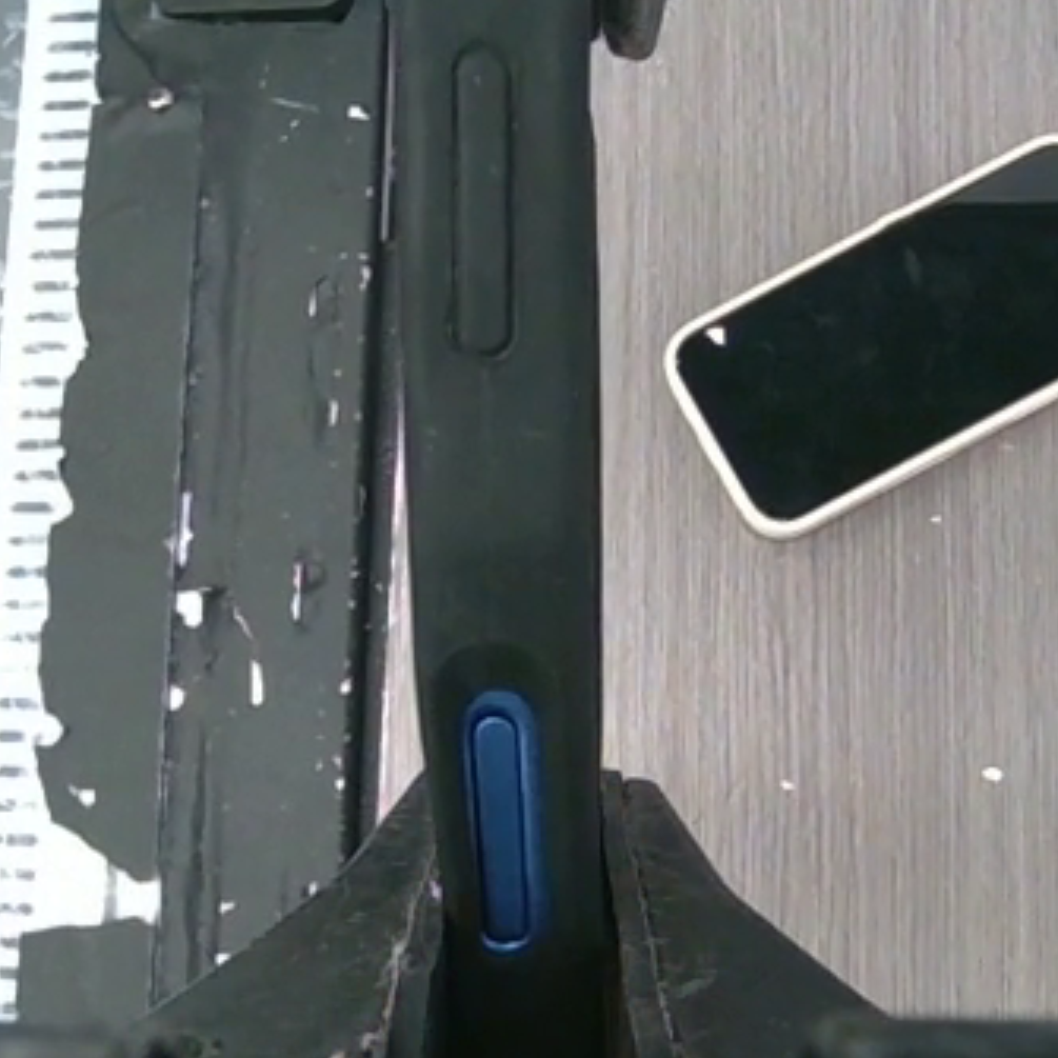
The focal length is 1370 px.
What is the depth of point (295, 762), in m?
0.440
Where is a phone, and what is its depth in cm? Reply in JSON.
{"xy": [999, 292], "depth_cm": 42.5}
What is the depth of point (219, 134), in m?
0.466
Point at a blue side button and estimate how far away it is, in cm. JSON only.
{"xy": [497, 718], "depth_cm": 9.3}
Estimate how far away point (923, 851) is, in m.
0.417
